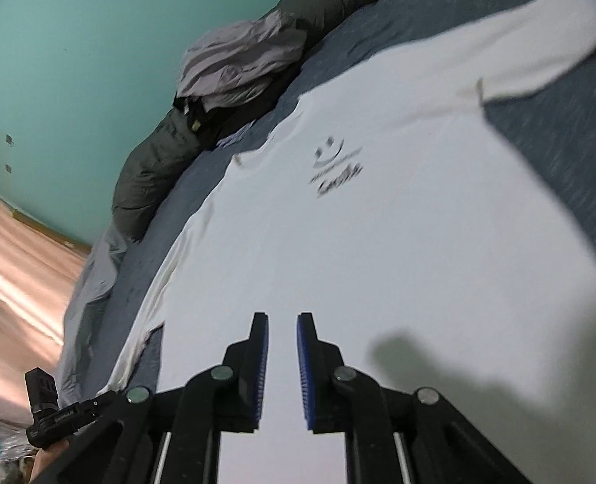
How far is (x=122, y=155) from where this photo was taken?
1.179 m

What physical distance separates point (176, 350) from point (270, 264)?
20.6cm

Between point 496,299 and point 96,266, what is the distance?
1690 millimetres

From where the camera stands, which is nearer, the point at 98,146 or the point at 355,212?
the point at 355,212

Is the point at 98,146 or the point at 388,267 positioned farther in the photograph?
the point at 98,146

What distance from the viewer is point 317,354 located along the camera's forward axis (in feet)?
0.299

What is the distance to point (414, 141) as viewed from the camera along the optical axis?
0.666 ft

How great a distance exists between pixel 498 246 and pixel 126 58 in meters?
1.383

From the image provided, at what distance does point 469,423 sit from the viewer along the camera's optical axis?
0.170ft

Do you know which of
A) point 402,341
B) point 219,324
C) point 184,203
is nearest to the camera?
point 402,341

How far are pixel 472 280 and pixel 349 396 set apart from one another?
10.1 cm

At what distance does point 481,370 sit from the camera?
0.099 meters

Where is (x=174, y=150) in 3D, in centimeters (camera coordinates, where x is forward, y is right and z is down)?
(85.8, -43.2, -33.0)

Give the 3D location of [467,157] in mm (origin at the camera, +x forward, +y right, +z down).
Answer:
(158, 120, -60)

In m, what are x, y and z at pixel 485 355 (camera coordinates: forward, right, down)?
(0.101, 0.093, 0.054)

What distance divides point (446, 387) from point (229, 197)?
413 mm

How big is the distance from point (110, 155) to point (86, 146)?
0.566 ft

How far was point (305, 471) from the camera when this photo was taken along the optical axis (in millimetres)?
129

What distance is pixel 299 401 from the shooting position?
0.548ft

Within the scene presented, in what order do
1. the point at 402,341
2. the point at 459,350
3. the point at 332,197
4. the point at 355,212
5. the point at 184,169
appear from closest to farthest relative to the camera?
the point at 459,350
the point at 402,341
the point at 355,212
the point at 332,197
the point at 184,169

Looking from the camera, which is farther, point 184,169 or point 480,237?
point 184,169

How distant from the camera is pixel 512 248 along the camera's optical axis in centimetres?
11.4

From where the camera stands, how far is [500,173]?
135 millimetres
